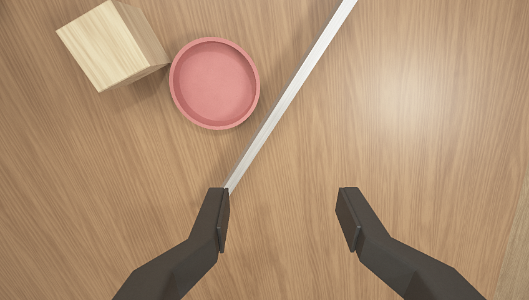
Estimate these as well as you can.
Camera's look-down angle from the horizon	68°
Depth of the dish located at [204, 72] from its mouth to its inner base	13 mm
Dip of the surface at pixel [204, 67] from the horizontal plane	0°
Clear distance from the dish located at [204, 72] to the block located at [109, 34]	6 mm
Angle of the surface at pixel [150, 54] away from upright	0°
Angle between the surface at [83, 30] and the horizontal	0°
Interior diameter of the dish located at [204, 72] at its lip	67 mm
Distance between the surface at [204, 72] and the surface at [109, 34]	70 mm
